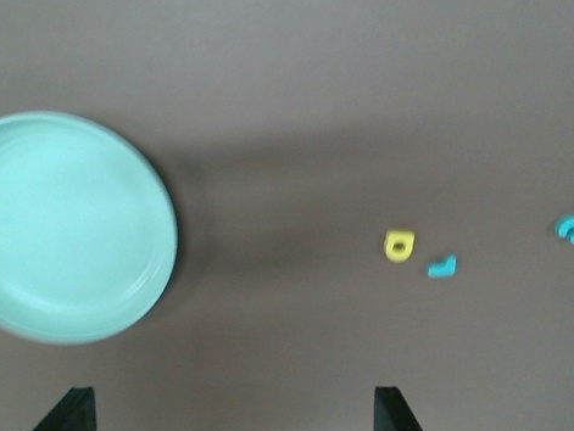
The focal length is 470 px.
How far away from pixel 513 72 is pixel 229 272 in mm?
292

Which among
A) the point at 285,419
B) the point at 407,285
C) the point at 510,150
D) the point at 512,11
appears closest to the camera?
the point at 512,11

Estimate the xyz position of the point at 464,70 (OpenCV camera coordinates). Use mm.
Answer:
(144, -118, 389)

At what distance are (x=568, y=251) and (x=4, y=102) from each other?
19.98 inches

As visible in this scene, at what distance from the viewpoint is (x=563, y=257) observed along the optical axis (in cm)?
44.6

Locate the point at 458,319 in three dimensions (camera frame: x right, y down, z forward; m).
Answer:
(0.163, 0.100, 0.456)

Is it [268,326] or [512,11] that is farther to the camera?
[268,326]

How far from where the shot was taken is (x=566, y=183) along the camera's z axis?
42.5 centimetres

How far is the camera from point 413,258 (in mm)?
434

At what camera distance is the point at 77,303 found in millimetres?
410

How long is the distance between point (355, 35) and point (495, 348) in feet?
1.067

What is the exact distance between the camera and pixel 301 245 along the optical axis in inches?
16.58

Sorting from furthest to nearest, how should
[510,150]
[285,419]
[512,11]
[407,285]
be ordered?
[285,419], [407,285], [510,150], [512,11]

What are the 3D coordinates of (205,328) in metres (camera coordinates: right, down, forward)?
(-0.077, 0.105, 0.438)

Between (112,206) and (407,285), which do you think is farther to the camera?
(407,285)

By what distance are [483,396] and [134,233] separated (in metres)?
0.380

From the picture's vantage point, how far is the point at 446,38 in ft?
1.247

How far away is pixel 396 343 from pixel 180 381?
0.695 feet

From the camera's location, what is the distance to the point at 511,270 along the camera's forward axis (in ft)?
1.463

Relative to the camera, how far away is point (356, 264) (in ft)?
1.414

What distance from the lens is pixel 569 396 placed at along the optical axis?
1.617 feet

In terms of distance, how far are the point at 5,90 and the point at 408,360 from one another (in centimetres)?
43.1

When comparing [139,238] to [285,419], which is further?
[285,419]
